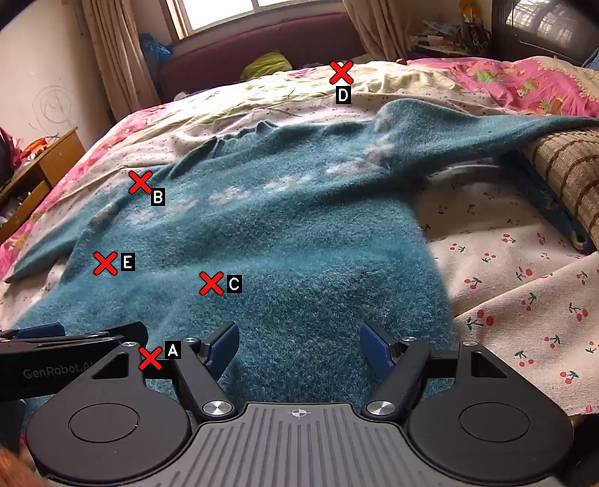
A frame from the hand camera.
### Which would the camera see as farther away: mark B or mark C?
mark B

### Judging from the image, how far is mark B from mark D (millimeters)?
approx. 756 millimeters

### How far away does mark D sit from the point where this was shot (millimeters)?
approx. 788 millimeters

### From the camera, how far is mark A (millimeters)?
approx. 79 millimeters

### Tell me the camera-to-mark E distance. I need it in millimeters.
approx. 280 millimeters

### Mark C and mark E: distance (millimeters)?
approx. 188 millimeters

